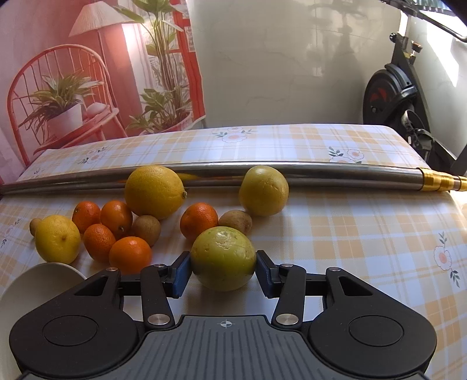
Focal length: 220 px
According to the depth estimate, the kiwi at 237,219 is 18.2 centimetres from the camera.
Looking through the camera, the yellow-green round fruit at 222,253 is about 11.9 centimetres away.
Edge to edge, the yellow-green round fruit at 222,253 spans 3.9 centimetres.
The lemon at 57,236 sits 16.4 centimetres from the camera.
